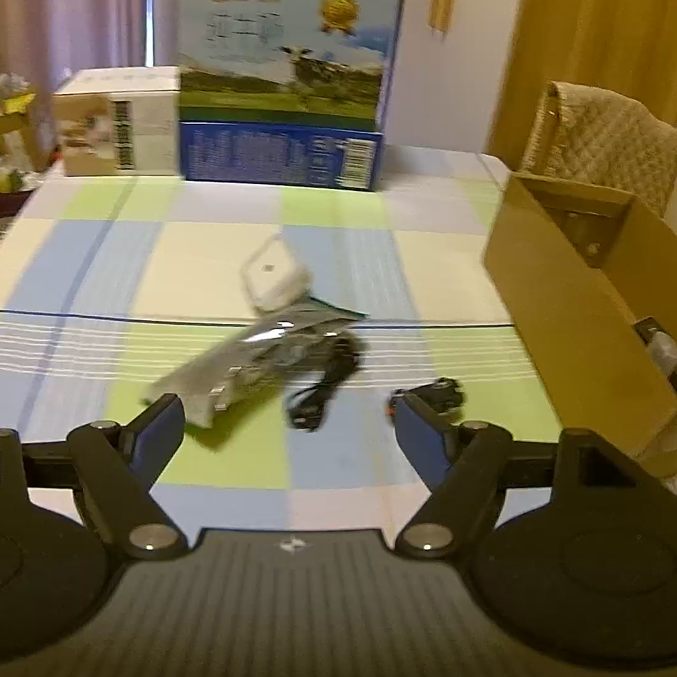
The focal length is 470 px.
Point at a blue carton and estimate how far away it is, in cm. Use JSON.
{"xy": [233, 152], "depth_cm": 63.7}
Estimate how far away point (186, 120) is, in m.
0.604
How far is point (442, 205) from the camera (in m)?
0.675
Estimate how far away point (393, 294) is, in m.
0.511
